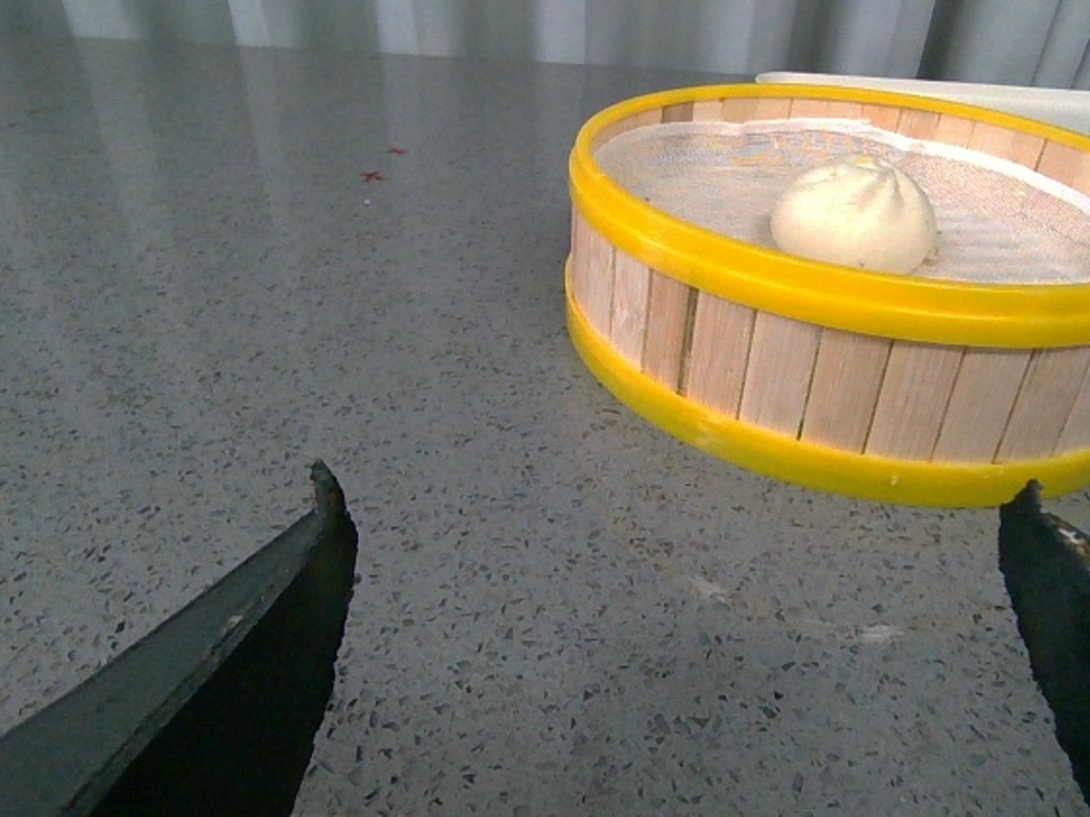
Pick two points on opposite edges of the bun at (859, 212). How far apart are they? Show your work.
Real size: about 5.5 cm
Edges: (779, 200), (936, 225)
Apparent size = sqrt((936 - 779)^2 + (225 - 200)^2) = 159 px
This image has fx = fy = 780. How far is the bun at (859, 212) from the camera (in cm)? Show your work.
Depth = focal length * real size / apparent size = 780 * 5.5 / 159 = 27.0 cm
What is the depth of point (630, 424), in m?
0.243
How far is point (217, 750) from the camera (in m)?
0.070
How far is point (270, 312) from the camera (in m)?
0.292
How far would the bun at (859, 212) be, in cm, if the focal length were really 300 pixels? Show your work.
Depth = focal length * real size / apparent size = 300 * 5.5 / 159 = 10.4 cm
